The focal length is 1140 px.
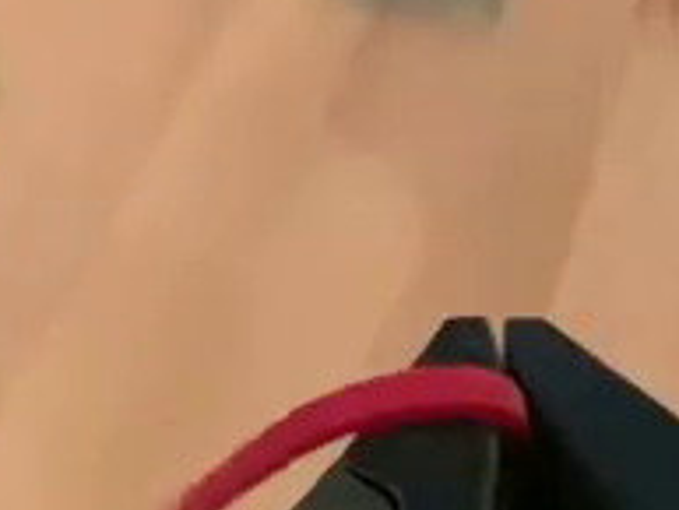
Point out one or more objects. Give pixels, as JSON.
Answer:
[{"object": "red rubber band", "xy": [290, 448]}]

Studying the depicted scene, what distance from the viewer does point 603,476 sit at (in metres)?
0.074

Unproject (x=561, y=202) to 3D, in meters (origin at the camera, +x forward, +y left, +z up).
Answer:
(0.399, -0.078, 0.019)

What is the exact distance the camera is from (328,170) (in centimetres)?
38.8

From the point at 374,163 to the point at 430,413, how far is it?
1.025 feet

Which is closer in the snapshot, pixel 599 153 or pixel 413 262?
pixel 413 262

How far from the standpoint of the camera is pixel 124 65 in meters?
0.396

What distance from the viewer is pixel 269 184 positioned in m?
0.381

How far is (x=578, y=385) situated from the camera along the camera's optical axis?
0.292 ft

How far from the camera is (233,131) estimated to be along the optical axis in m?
0.390

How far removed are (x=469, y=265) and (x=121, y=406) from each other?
0.399 ft

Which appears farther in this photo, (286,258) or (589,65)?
(589,65)

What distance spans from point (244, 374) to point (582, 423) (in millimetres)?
269

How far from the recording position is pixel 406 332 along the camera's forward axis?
0.362 meters

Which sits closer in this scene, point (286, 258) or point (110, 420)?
point (110, 420)

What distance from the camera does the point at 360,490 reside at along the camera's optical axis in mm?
72

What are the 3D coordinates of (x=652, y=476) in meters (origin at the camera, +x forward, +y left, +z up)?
(0.073, -0.020, -0.014)

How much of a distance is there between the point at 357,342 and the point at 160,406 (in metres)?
0.063
